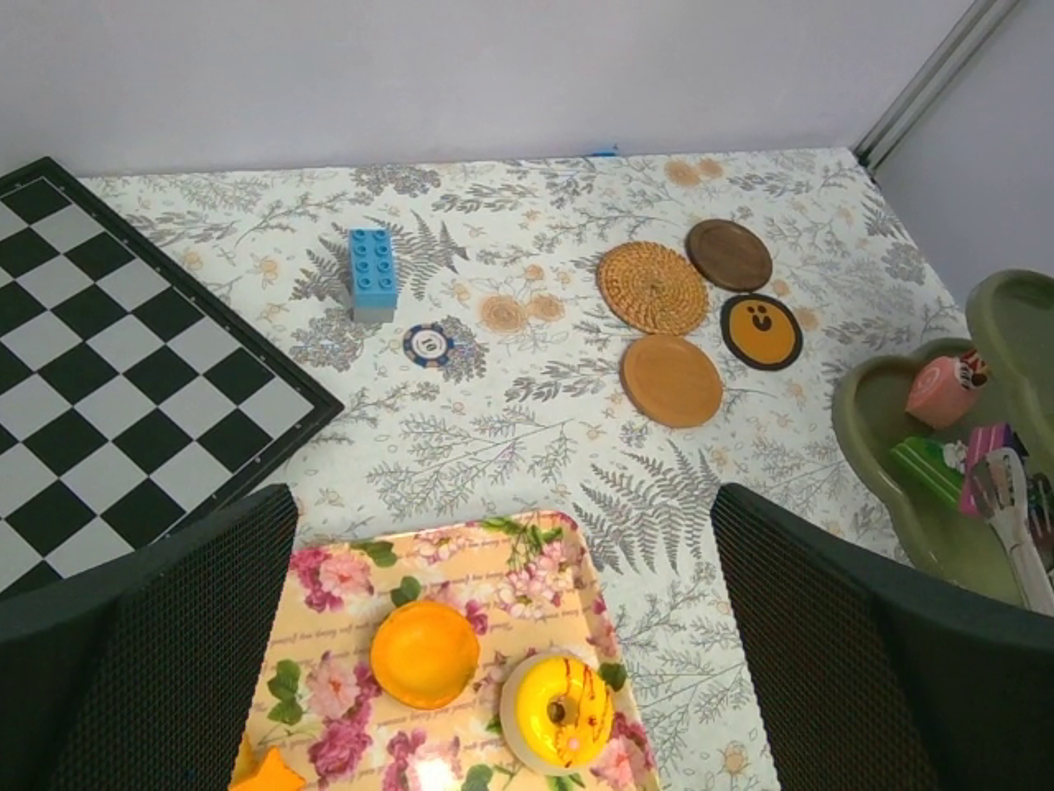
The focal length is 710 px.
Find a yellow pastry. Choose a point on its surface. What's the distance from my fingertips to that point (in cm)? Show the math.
Where the fingertips would meet: pixel (506, 492), depth ~ 14.9 cm
Yellow pastry: pixel (555, 699), depth ~ 42.1 cm
Ahead = object depth - fingertip depth = 42.1 - 14.9 = 27.2 cm
Right of the fingertips ~ 2.5 cm
Down from the fingertips ~ 15.8 cm
Total distance = sqrt(ahead**2 + right**2 + down**2) = sqrt(27.2**2 + 2.5**2 + 15.8**2) = 31.6 cm
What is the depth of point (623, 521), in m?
0.527
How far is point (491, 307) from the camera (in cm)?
59.8
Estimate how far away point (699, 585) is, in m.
0.515
